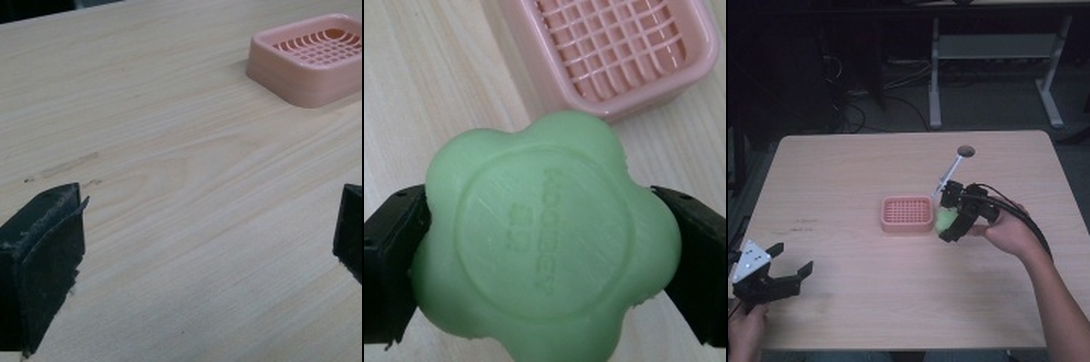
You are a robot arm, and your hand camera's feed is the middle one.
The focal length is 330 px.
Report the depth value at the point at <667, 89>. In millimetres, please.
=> about 165 millimetres
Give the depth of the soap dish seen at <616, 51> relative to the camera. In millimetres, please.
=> about 182 millimetres
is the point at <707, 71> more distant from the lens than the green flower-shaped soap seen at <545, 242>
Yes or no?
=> yes
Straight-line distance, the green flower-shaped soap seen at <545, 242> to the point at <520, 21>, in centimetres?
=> about 14 centimetres
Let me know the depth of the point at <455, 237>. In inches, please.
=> about 3 inches
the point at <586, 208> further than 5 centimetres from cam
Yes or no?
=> yes
